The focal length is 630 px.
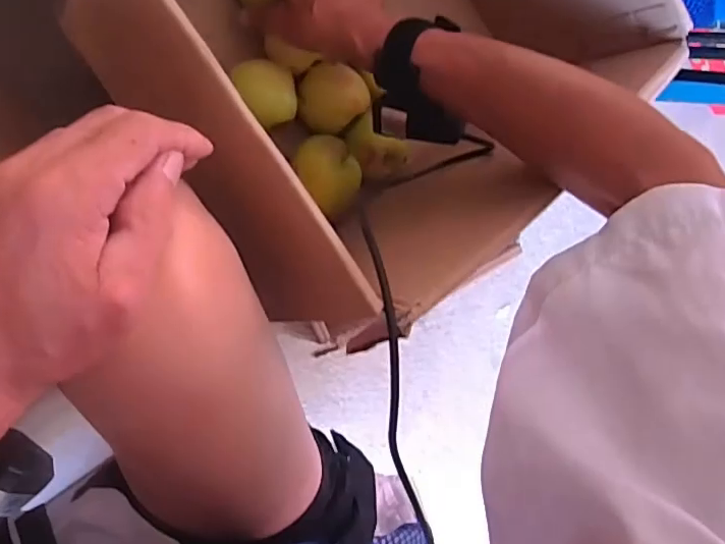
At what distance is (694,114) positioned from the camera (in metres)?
1.34

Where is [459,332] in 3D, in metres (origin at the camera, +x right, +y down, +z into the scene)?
(0.151, 0.089, 0.953)

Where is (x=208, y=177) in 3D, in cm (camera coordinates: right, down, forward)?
(-8.0, -5.0, 31.8)

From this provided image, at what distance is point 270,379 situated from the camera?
1.037ft

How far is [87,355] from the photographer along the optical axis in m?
0.22

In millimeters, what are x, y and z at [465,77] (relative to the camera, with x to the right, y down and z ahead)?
(71, -121, 385)

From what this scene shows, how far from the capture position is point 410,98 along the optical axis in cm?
43.5

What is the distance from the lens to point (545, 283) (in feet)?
1.13

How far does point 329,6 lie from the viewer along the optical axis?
0.43m

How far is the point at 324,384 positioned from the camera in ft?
2.82

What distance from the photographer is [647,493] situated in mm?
185

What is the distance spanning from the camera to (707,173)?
0.31 metres
